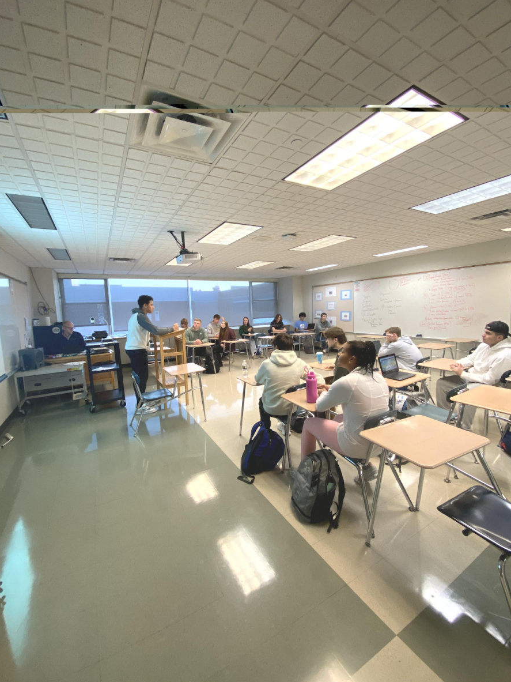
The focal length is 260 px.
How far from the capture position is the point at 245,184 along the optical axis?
7.93 ft

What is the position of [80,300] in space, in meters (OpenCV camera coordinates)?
(-5.01, -1.17, 7.49)

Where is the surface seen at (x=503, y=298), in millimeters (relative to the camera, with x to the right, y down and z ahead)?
(5015, -862, 5264)

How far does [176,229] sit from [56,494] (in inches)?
132

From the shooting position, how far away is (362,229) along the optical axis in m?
4.04

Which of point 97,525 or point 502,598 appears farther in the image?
point 97,525

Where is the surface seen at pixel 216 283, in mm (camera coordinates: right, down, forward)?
(-1393, -2057, 9404)

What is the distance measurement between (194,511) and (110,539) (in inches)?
23.4

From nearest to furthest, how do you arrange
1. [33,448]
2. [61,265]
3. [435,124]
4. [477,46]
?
[477,46] → [435,124] → [33,448] → [61,265]

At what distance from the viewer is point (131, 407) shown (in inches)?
177

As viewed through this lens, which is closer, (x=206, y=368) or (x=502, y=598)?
(x=502, y=598)

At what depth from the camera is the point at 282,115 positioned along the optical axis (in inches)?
60.8

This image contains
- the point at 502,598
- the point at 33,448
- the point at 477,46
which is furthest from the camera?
the point at 33,448

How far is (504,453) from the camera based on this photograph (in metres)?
2.76

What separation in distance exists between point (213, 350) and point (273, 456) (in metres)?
4.82

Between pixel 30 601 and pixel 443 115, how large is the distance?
12.3 ft

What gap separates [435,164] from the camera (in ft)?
7.22

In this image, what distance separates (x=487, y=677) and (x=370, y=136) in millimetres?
2959

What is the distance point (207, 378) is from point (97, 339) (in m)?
2.76

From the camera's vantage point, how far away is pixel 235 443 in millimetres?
3160

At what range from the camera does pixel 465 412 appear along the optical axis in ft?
10.5

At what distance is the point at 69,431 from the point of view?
3643mm
